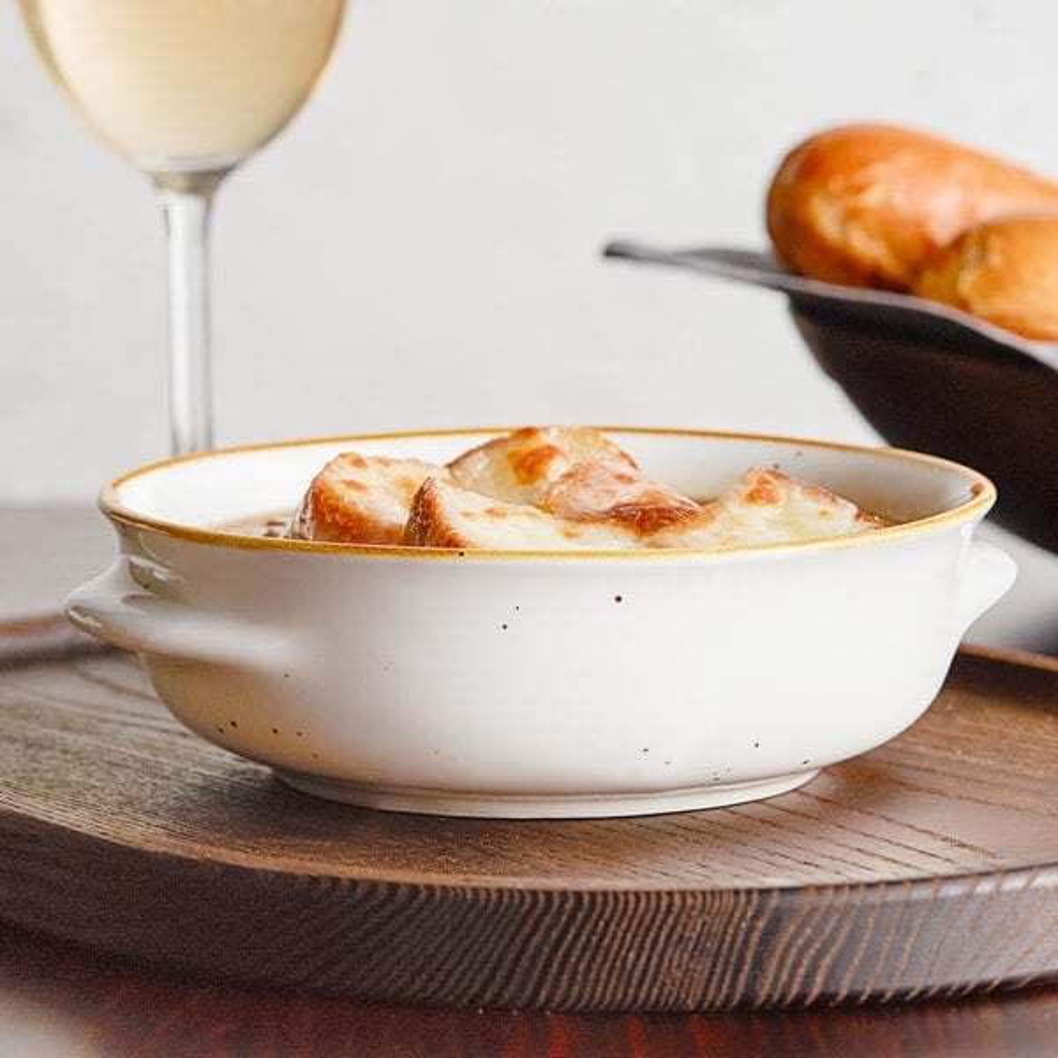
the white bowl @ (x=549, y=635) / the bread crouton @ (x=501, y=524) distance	2.2cm
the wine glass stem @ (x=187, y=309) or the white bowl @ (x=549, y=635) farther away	The wine glass stem
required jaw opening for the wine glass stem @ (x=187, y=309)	1.0cm
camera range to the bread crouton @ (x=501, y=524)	48.8cm
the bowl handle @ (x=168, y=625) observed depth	50.0cm
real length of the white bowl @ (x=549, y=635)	14.7cm
